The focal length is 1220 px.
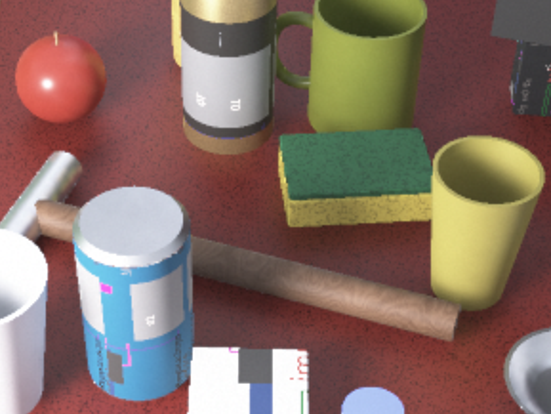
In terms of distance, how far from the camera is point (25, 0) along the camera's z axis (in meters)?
1.07

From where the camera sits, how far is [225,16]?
2.751 ft

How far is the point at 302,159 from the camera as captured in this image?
2.845ft

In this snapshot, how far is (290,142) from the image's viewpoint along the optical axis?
2.891 feet

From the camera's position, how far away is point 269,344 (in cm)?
77.8

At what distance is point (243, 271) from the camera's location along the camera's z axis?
79.7 cm
